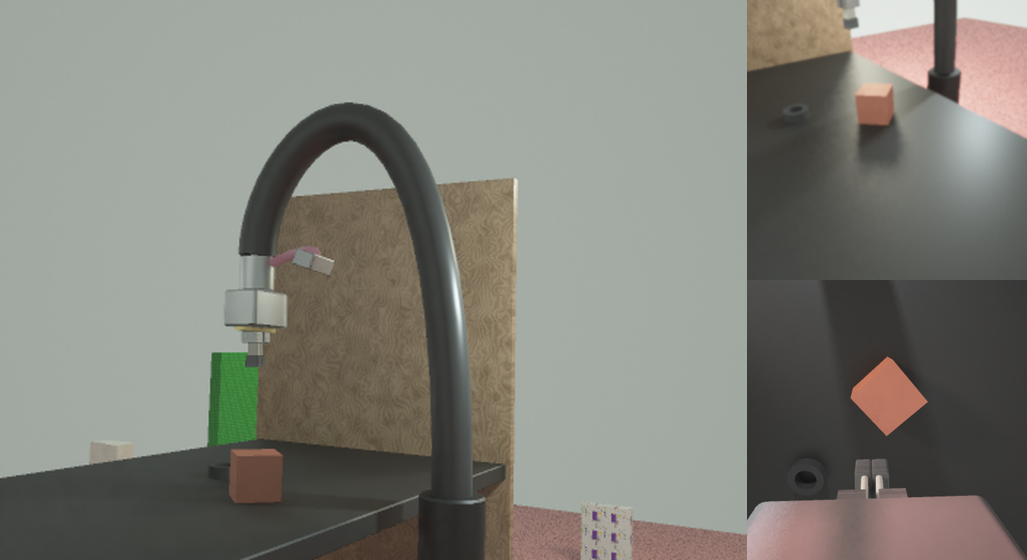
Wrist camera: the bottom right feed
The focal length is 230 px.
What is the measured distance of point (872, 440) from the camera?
1.132ft

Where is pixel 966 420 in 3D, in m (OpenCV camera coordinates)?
(0.117, 0.001, 0.348)

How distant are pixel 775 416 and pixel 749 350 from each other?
9.0 cm

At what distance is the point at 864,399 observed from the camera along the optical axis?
26.1 centimetres

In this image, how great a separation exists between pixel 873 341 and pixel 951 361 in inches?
4.27

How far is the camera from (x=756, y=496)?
357 millimetres

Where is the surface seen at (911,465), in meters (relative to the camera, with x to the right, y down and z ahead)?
(0.038, 0.071, 0.364)

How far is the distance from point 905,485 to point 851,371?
19.8 cm

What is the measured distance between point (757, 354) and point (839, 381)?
10.9cm

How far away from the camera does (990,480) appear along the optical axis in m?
0.385

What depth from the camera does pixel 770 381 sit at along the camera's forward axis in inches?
11.99

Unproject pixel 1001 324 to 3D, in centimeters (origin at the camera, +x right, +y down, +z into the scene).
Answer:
(14.9, -12.3, 31.1)

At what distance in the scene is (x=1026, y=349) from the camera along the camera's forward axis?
0.324 metres

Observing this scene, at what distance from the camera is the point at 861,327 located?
29.5 cm

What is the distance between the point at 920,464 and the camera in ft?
1.198

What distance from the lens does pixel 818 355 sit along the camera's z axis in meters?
0.300
